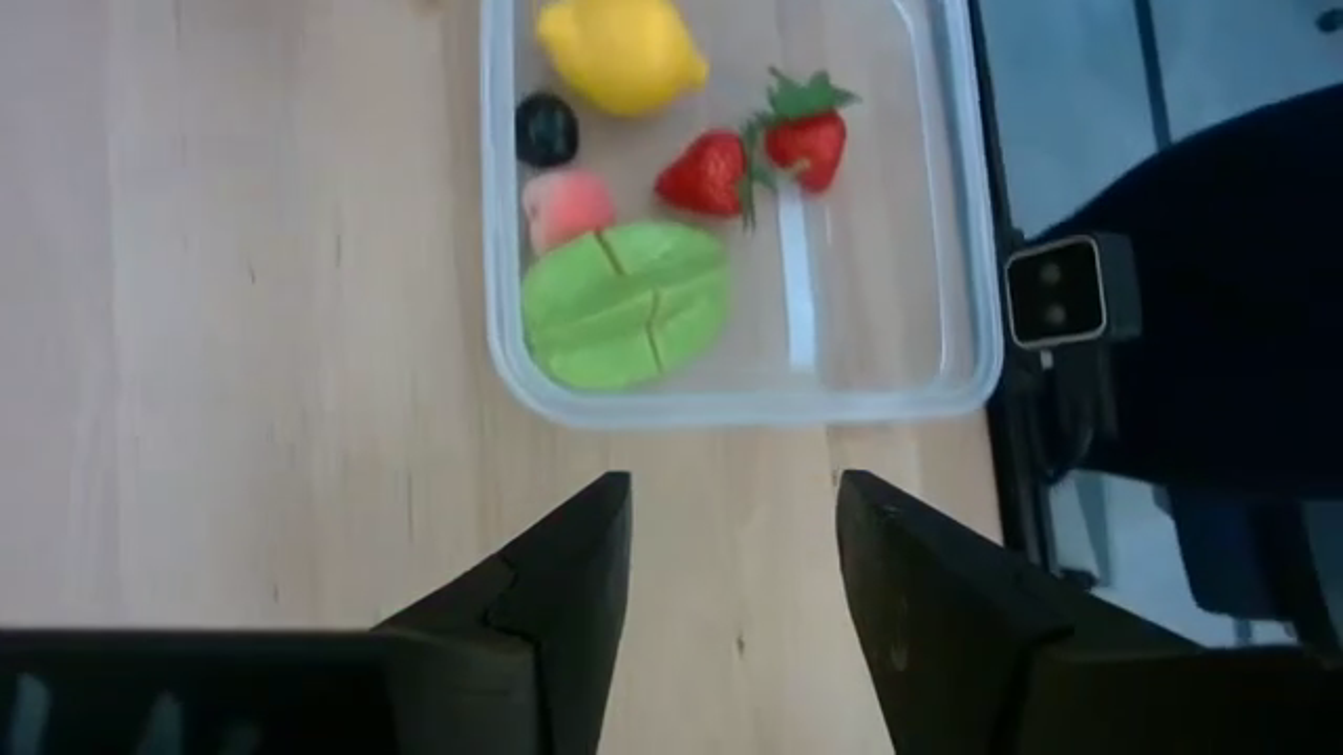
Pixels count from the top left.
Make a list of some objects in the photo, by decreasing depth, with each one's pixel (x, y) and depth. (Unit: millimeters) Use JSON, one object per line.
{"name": "black camera", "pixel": [1081, 288], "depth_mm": 304}
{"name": "clear plastic container", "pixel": [873, 298], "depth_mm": 298}
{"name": "red strawberry", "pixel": [806, 135], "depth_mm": 272}
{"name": "red strawberry", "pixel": [716, 175], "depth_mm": 255}
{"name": "black round object", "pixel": [546, 128], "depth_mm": 225}
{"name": "yellow lemon", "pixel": [626, 57], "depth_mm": 222}
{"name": "pink toy piece", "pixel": [559, 206], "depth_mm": 219}
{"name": "green toy fruit", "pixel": [630, 305], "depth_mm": 210}

